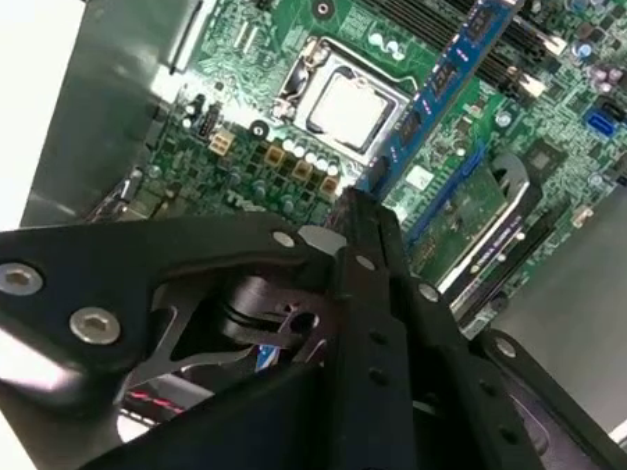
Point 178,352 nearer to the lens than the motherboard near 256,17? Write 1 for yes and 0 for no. 1
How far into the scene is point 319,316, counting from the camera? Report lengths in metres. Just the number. 0.113
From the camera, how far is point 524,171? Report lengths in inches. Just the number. 10.3
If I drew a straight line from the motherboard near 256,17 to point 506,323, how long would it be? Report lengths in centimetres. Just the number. 24.1
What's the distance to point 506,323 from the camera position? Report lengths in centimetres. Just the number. 35.7
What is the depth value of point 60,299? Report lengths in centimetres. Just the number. 7.5
